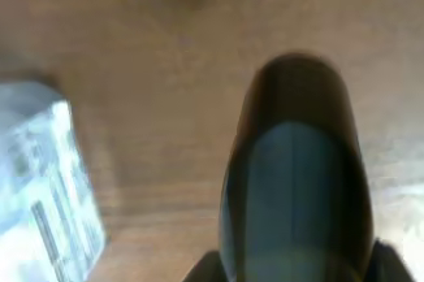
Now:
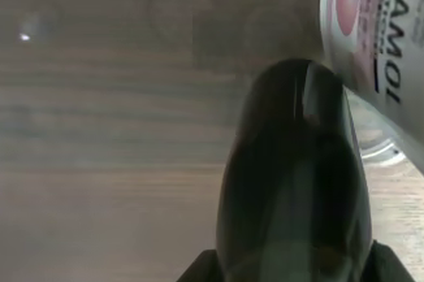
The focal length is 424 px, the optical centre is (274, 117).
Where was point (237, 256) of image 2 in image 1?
on the gripper
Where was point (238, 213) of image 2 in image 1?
on the gripper
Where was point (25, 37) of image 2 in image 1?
out of view
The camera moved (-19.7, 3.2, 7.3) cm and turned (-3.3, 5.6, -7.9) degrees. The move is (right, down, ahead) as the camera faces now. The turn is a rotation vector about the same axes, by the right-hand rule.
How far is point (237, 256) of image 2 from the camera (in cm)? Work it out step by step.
Same point in image 1: it moves with the camera, so can't triangulate
Depth ≈ 8.0 cm
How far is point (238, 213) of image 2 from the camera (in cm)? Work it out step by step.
Same point in image 1: it moves with the camera, so can't triangulate
Depth ≈ 8.7 cm
